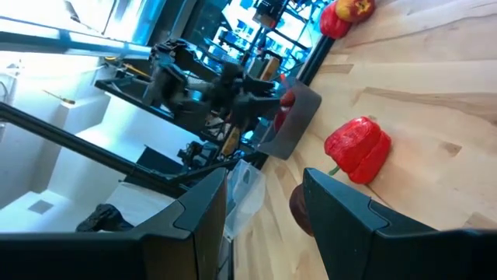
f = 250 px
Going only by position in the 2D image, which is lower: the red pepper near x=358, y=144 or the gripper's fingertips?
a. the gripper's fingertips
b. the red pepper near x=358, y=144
a
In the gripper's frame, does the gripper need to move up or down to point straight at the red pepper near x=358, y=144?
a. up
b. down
b
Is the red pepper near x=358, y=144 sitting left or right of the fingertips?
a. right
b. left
a
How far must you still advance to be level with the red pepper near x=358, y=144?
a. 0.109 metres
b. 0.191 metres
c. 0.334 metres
b
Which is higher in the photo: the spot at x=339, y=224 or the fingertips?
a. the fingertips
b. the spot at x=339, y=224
a
